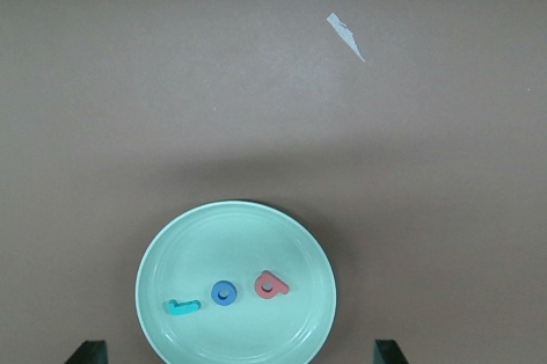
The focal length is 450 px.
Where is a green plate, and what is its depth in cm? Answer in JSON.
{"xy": [249, 343], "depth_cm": 47.4}
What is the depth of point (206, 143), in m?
0.45
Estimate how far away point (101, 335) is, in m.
0.48
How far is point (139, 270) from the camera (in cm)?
43.8
